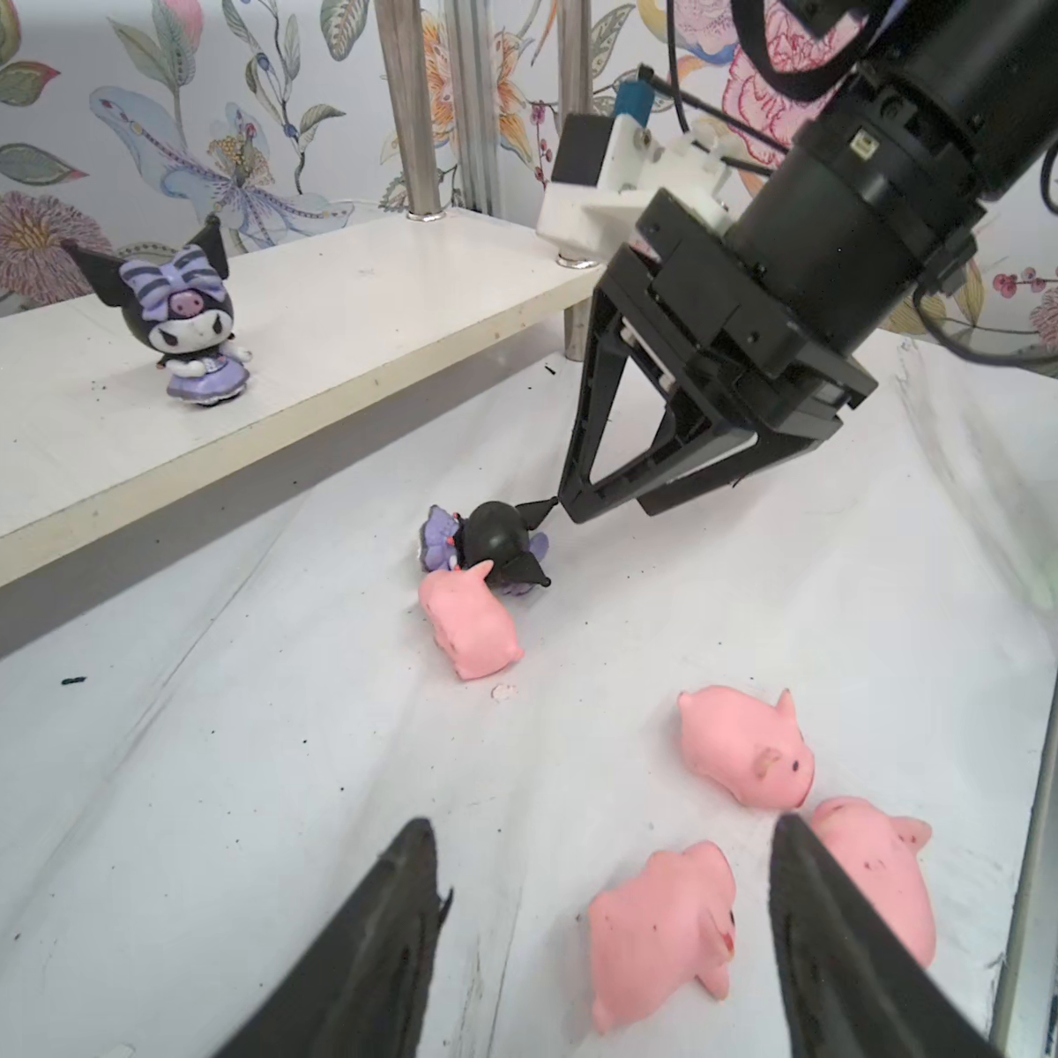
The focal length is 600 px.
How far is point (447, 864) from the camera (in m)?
0.188
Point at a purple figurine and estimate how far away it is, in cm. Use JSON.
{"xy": [170, 299], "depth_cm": 22.7}
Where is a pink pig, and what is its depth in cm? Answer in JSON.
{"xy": [664, 935], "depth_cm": 15.1}
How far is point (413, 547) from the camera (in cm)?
29.3
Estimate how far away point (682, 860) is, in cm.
16.3
